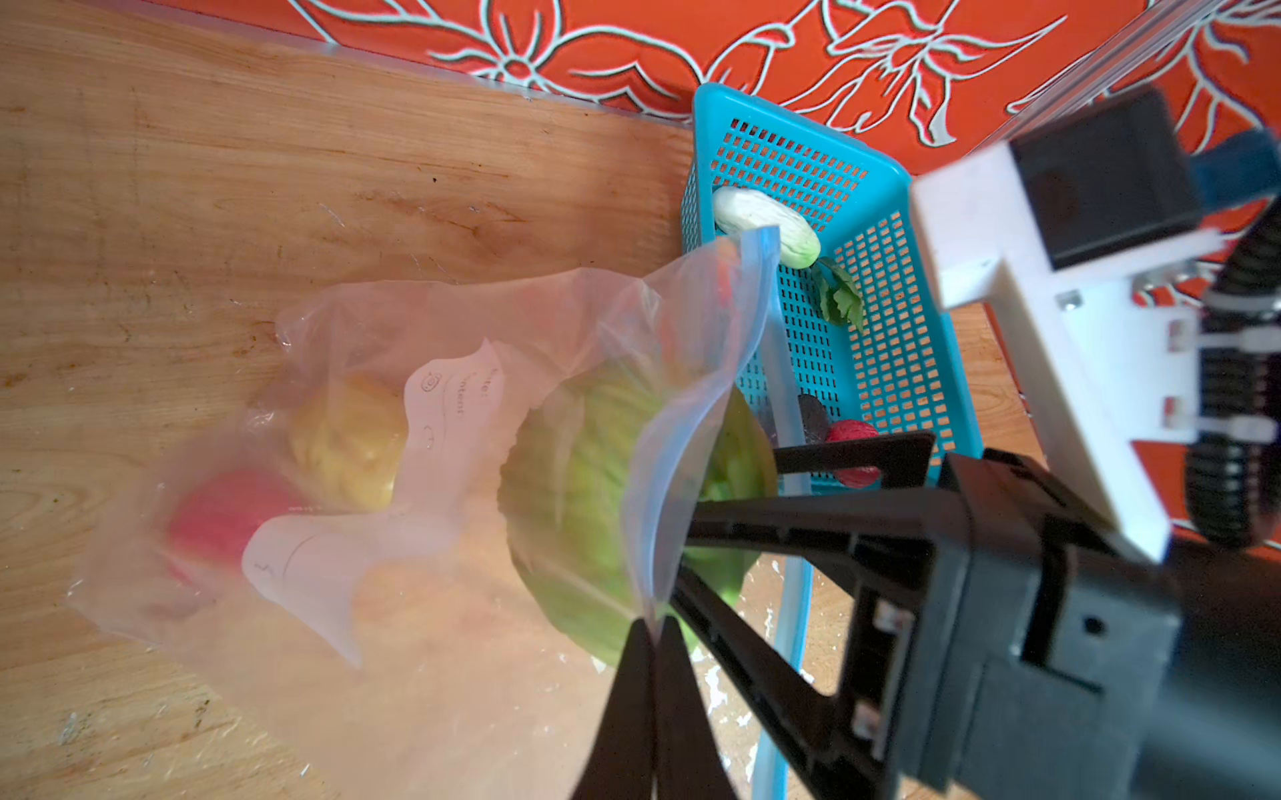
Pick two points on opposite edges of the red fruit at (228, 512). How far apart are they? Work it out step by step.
Actual size ≈ 4.1 cm
Edge pixels: (203, 484), (250, 537)
Size in pixels = sqrt((250 - 203)^2 + (537 - 484)^2) = 71 px
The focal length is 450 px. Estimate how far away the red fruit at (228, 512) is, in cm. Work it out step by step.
Depth = focal length * actual size / size in pixels = 450 * 4.1 / 71 = 26.0 cm
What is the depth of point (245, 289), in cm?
30.5
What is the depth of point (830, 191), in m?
0.495
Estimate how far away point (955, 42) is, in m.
0.527
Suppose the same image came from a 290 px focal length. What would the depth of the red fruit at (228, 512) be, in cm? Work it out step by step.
Depth = focal length * actual size / size in pixels = 290 * 4.1 / 71 = 16.7 cm
